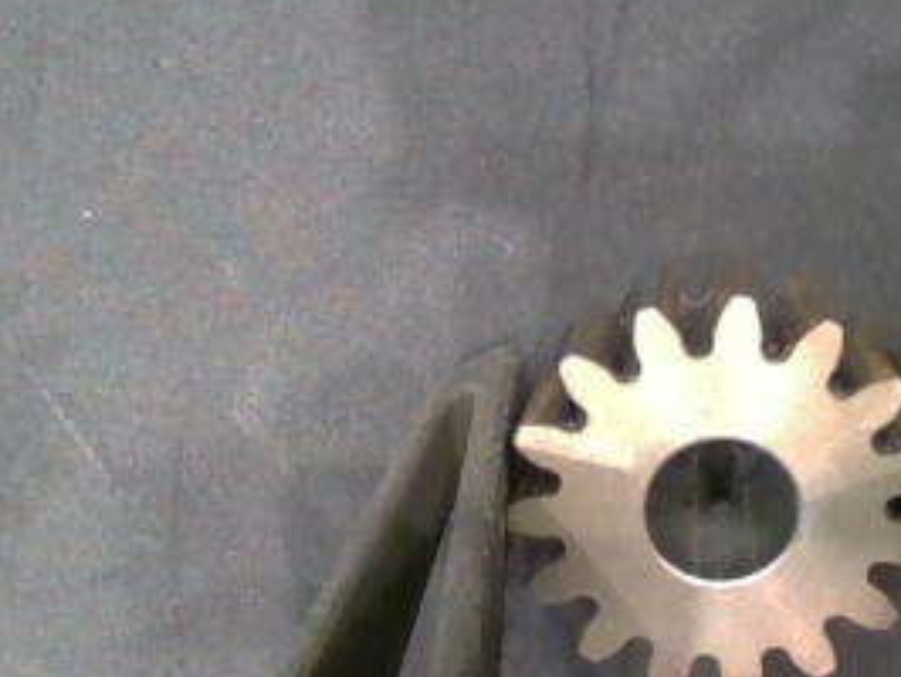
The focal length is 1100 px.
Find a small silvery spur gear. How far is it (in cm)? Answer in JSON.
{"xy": [706, 536], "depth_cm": 12.7}
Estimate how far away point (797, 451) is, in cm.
10.7
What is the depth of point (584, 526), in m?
0.110
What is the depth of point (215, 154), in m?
0.125
